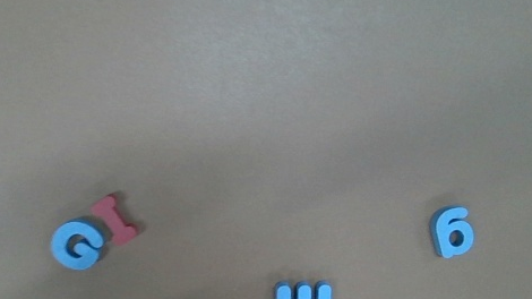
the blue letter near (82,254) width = 0.033 meters
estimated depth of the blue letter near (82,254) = 0.279 meters
